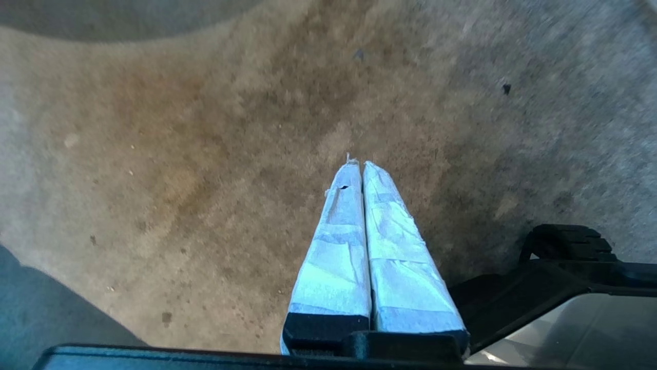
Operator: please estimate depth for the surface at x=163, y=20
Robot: Roughly 51.3 cm.
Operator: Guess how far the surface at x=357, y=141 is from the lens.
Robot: The depth is 53.8 cm.
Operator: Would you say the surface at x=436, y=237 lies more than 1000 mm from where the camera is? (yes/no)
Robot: No
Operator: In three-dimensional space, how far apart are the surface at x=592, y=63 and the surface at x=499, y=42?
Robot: 14.6 cm
